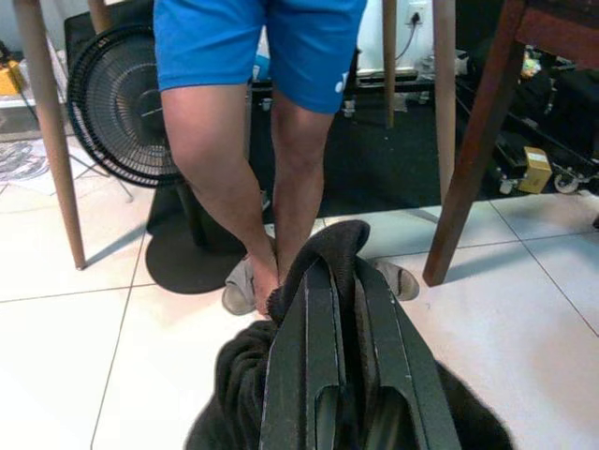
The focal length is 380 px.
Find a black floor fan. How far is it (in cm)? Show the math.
Pixel: (115, 108)
Edges: (95, 38), (200, 291)
Apparent size = sqrt((200 - 95)^2 + (291 - 38)^2) = 274 px
True size ≈ 59.2 cm
Distance = focal length * true size / apparent size = 380 * 59.2 / 274 = 82.1 cm
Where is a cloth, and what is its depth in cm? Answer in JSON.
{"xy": [207, 37], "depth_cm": 49.6}
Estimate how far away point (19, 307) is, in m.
0.946
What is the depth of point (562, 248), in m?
1.052
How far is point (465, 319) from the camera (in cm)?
89.5
